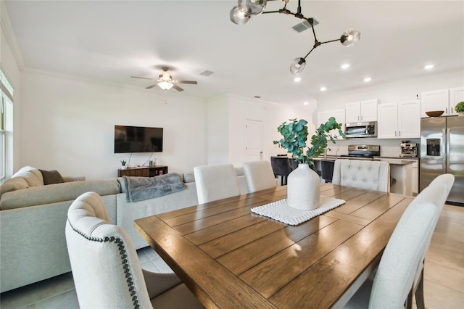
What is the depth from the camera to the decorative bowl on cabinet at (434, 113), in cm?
413.7
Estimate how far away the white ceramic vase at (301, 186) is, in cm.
144.9
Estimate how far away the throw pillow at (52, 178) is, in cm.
298.6
